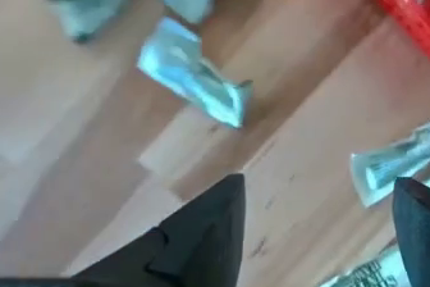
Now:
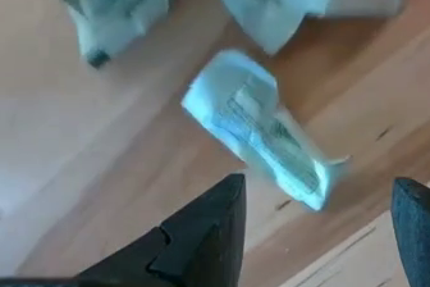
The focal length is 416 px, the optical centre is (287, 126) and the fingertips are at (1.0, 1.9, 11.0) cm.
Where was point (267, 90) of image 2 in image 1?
[193, 45]
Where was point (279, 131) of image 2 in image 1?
[204, 71]
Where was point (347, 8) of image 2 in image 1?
out of view
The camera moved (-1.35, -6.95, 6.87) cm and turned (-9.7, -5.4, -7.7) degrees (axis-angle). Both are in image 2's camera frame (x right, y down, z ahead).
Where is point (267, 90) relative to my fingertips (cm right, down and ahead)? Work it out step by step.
Match in image 1: (193, 45)
Lens distortion: small
Corrected for the turn = (193, 45) rotated by (9.7, 5.4, 7.7) degrees = (247, -39)
Shift in y = -39 - 90 = -129 px
Pixels from centre = -39 - 126 = -165 px
Depth = (focal length * move down - pixels from centre * move ahead) / shift = (416 * (-6.95) - (-165) * 6.87) / (-129) = (-2891.2 - (-1133.55)) / (-129) = -1757.65 / (-129) = 13.6 cm
Right of the camera = (x - centre x) * depth / focal length = (267 - 287) * 13.6 / 416 = -0.7 cm
Down from the camera = (y - centre y) * depth / focal length = (90 - 126) * 13.6 / 416 = -1.2 cm
Offset = (right, down, depth) - fingertips = (-0.7, -1.2, 13.6) - (1.0, 1.9, 11.0) = (-1.7, -3.1, 2.6) cm
If I closed now, would that point be between the fingertips? no
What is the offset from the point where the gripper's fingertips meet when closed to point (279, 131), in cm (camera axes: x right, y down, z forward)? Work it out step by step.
Match in image 1: (204, 71)
Lens distortion: small
Corrected for the turn = (204, 71) rotated by (9.7, 5.4, 7.7) degrees = (255, -10)
Shift in y = -10 - 131 = -141 px
Pixels from centre = -10 - 126 = -136 px
Depth = (focal length * move down - pixels from centre * move ahead) / shift = (416 * (-6.95) - (-136) * 6.87) / (-141) = (-2891.2 - (-934.32)) / (-141) = -1956.88 / (-141) = 13.9 cm
Right of the camera = (x - centre x) * depth / focal length = (279 - 287) * 13.9 / 416 = -0.3 cm
Down from the camera = (y - centre y) * depth / focal length = (131 - 126) * 13.9 / 416 = 0.2 cm
Offset = (right, down, depth) - fingertips = (-0.3, 0.2, 13.9) - (1.0, 1.9, 11.0) = (-1.3, -1.7, 2.9) cm
If I closed now, would that point be between the fingertips? no
